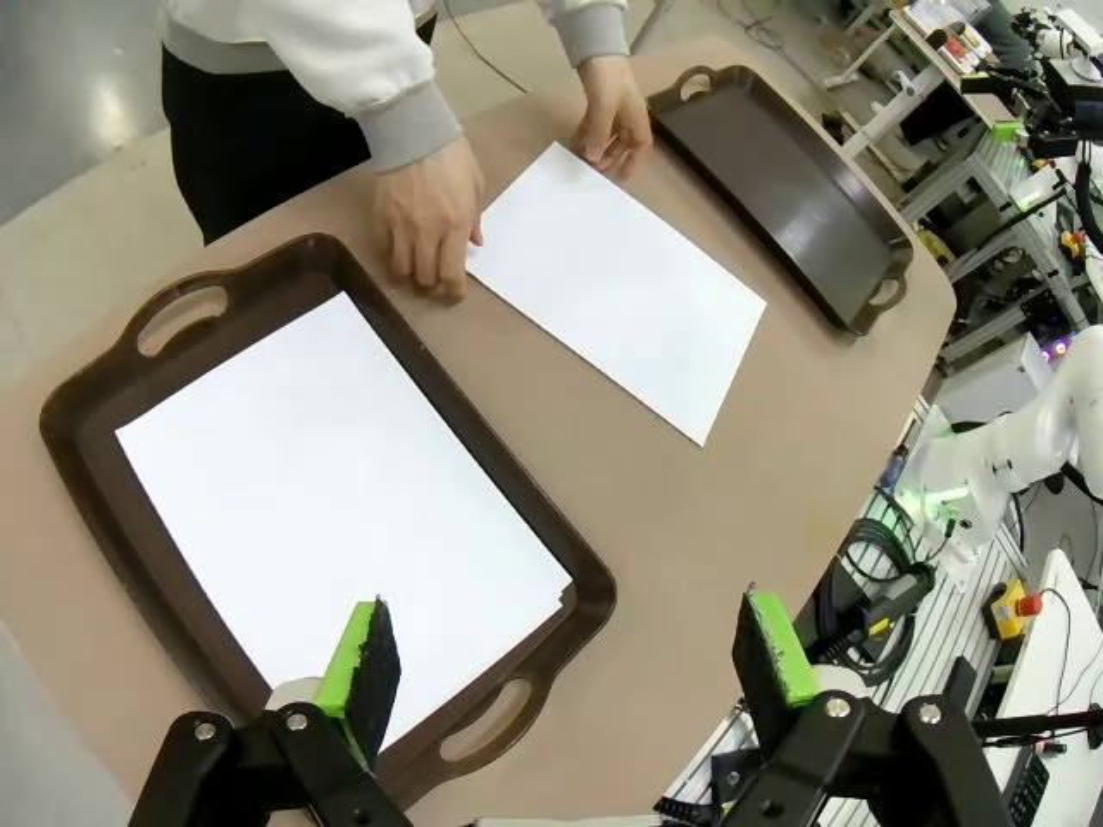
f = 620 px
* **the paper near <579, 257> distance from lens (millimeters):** 593
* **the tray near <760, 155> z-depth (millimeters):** 772
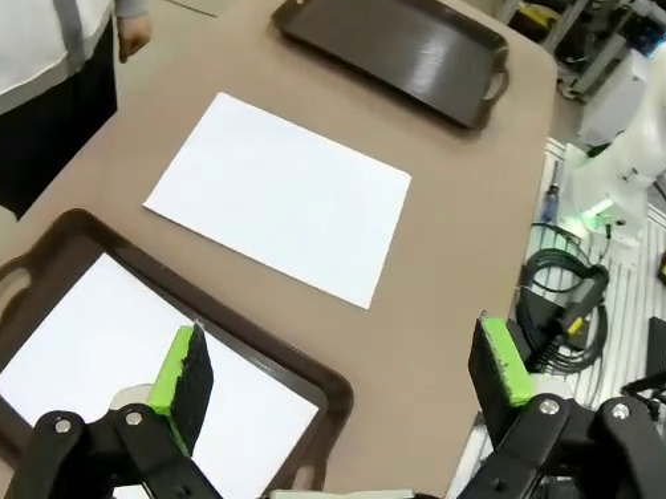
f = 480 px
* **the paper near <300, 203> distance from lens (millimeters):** 615
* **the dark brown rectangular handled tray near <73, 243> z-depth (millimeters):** 506
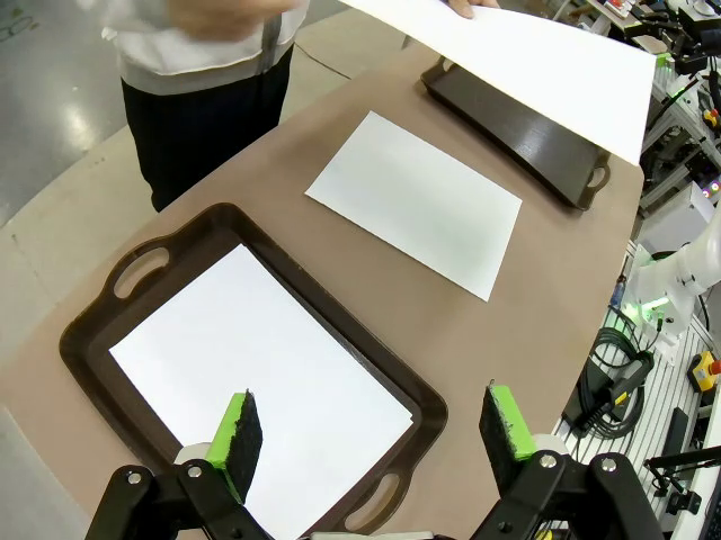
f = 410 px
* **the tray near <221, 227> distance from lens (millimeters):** 496
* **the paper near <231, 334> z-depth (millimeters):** 453
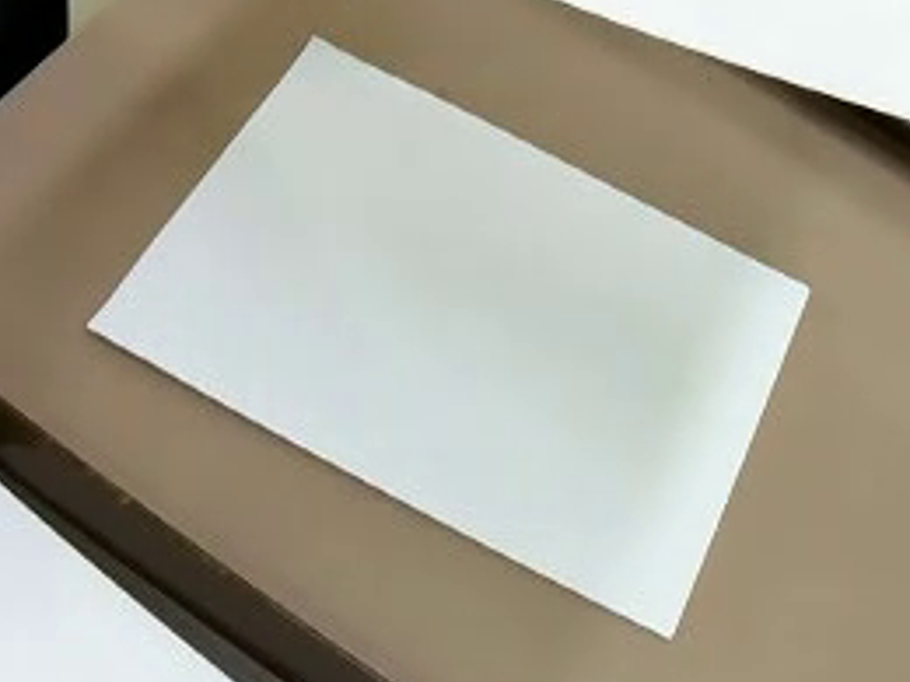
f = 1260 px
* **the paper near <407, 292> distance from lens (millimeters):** 598
